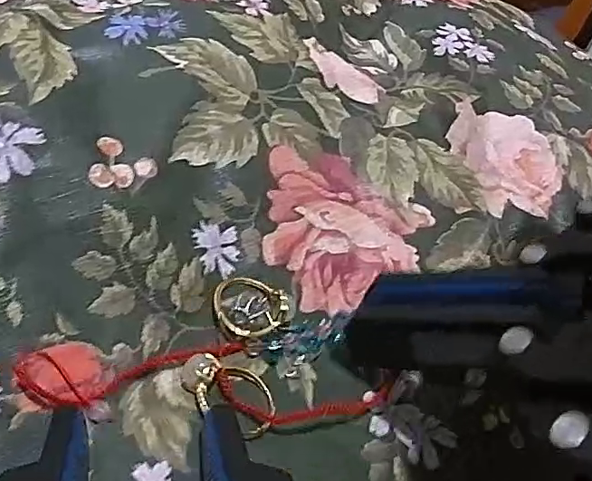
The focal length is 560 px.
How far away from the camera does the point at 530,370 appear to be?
0.335 ft

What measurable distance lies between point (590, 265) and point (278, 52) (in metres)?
0.118

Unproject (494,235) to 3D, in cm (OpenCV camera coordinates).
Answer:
(6.4, -0.2, 17.0)

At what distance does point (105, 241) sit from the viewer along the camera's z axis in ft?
0.438

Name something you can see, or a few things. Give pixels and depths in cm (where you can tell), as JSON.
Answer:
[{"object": "red cord", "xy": [169, 360]}, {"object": "floral bedspread", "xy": [4, 127], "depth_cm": 12.7}]

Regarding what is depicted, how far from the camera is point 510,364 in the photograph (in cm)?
10.6

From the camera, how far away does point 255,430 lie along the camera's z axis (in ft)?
0.423

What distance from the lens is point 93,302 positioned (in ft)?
0.424

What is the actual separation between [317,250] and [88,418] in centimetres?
8.1

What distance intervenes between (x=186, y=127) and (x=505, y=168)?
10.6 centimetres

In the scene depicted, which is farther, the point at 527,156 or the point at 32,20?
the point at 527,156

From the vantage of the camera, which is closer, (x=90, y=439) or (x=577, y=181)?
(x=90, y=439)

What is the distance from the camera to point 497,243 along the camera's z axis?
0.169 meters

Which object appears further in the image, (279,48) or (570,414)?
(279,48)

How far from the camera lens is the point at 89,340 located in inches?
4.98

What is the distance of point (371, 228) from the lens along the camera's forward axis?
0.174m

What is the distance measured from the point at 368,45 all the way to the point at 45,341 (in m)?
0.173

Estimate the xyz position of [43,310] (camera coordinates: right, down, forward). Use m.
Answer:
(-0.060, 0.017, 0.123)
